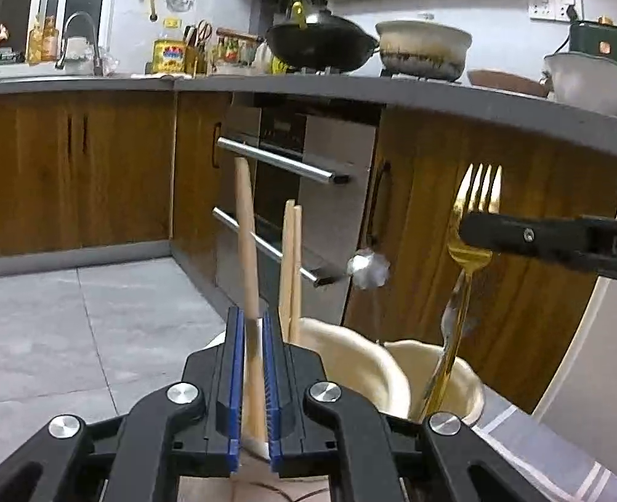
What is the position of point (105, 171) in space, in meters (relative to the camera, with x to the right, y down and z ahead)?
(-0.794, -0.310, 1.317)

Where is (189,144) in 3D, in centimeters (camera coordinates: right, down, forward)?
(-43.5, -39.8, 132.1)

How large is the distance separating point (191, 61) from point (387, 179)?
57.78 inches

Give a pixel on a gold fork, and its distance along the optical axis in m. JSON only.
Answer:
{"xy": [476, 200], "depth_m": 0.198}

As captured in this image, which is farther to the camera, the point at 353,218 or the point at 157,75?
the point at 157,75

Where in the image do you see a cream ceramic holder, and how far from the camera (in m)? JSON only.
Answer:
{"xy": [353, 354], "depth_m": 0.168}

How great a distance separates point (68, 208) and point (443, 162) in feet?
4.458

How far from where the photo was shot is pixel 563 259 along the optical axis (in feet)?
0.458

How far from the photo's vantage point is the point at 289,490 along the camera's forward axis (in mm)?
112

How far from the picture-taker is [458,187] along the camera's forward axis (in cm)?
53.0

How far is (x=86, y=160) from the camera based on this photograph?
1.252 metres

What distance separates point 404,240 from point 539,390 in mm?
334

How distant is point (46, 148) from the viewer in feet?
3.709

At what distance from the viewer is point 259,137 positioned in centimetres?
93.9

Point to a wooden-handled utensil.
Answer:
(245, 225)

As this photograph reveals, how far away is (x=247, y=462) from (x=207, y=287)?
1278 millimetres

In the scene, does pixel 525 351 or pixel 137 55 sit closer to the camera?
pixel 525 351

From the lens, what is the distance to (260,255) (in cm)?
99.9

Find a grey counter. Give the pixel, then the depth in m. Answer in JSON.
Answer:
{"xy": [439, 102], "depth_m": 0.498}

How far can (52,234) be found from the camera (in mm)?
1260

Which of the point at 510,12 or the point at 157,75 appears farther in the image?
the point at 157,75
